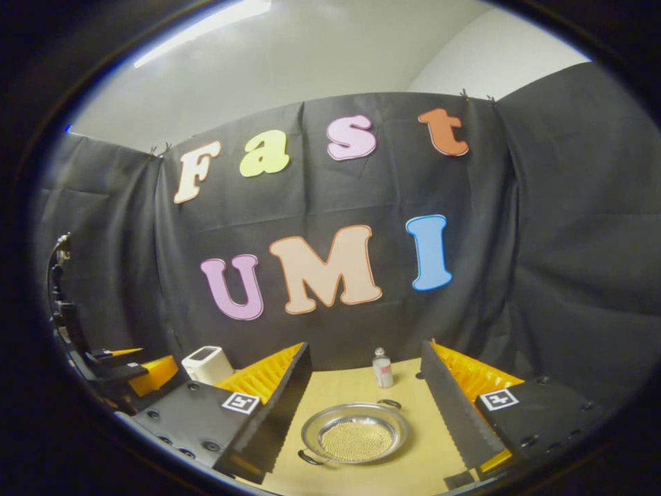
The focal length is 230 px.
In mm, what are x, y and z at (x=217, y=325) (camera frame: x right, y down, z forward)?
(-540, 393, 875)

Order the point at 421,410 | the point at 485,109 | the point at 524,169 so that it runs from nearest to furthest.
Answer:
the point at 421,410, the point at 524,169, the point at 485,109

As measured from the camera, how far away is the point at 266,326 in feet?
2.796

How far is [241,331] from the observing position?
2.829 ft

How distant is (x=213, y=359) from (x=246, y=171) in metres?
0.947

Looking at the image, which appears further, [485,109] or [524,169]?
[485,109]

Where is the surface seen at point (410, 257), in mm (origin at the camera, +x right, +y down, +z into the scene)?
(314, 45, 836)

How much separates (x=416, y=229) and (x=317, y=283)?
45.9 centimetres

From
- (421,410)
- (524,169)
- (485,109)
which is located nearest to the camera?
(421,410)

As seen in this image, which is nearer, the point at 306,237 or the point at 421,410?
the point at 421,410

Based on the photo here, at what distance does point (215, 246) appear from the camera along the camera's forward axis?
2.961 ft

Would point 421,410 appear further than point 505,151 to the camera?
No

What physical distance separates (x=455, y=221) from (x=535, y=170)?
0.502 m

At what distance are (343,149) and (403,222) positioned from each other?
1.485ft

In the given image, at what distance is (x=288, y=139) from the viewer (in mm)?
903

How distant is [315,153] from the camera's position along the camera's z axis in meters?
0.889

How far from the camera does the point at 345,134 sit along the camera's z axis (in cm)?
89.9

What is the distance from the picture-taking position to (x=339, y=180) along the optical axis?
2.845 feet

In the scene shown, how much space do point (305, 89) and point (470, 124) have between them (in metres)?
1.400

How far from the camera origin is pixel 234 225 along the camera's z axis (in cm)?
90.0

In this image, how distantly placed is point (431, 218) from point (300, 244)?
539 mm

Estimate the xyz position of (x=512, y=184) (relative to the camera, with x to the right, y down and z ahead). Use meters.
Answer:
(0.864, -0.369, 0.763)

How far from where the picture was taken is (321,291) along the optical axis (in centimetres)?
83.4
